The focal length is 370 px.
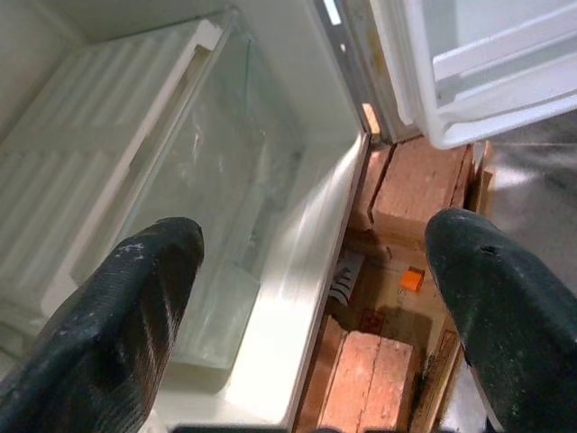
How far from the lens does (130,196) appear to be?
33.2 centimetres

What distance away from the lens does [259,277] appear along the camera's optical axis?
497mm

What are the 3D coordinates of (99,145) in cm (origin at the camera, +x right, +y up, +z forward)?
(-17.7, 6.5, 34.4)

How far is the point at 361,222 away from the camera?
0.57 metres

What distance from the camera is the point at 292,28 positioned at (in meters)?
0.39

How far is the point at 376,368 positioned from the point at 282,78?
0.40m

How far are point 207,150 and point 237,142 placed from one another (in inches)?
2.15

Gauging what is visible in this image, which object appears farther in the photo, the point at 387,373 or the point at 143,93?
the point at 387,373

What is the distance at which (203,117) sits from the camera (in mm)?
393

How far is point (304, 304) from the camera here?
0.45 meters

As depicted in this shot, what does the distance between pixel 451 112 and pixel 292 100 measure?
212 millimetres

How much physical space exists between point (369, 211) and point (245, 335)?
24.6cm

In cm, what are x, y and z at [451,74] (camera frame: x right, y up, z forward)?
(15.0, 13.1, 33.9)

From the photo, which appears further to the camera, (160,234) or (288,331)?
(288,331)

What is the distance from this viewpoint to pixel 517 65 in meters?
0.34

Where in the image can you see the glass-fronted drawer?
[208,198]

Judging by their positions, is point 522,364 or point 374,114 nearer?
point 522,364

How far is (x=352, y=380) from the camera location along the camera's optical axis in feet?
1.64
